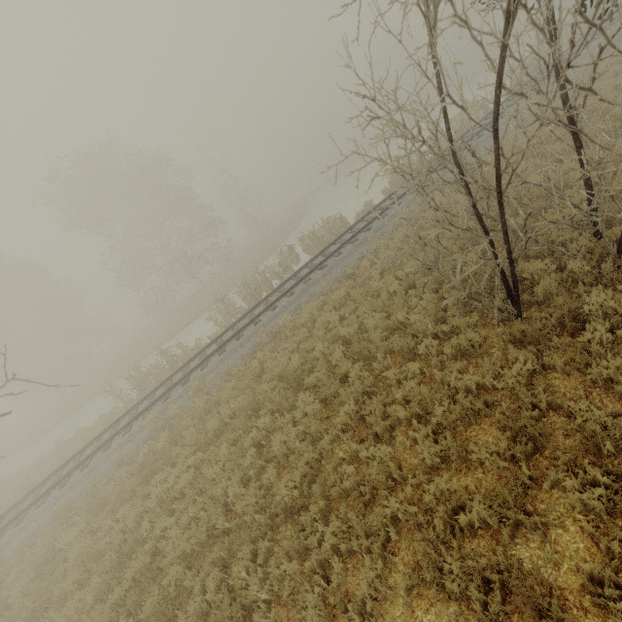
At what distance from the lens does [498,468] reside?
452 cm

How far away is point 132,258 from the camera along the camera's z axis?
32125mm

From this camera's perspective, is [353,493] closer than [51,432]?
Yes

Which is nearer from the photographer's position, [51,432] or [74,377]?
[51,432]

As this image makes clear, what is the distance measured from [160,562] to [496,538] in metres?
6.91

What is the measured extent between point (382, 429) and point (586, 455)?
2.97 m

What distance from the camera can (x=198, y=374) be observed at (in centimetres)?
1320

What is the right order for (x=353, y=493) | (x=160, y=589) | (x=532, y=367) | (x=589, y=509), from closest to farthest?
(x=589, y=509) < (x=532, y=367) < (x=353, y=493) < (x=160, y=589)

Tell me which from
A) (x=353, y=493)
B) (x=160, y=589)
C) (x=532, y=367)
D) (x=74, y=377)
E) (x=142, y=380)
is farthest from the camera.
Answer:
(x=74, y=377)

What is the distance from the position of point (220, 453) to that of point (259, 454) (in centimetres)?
118

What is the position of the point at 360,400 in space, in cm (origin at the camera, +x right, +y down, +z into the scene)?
(106, 194, 671)

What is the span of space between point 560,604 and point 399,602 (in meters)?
1.84

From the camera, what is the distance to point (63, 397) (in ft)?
112

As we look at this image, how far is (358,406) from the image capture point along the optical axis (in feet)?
22.0

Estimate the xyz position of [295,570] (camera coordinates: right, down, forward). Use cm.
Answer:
(-23, 395, 473)

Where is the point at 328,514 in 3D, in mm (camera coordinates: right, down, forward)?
(319, 3611, 5516)

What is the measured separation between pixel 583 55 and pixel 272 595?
26.7 meters

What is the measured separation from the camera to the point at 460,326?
6.56m

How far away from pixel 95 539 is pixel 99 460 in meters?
4.04

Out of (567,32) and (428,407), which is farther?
(567,32)

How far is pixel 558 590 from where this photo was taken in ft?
10.8

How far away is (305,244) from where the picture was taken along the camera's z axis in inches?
766

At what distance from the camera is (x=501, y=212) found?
4.71 meters
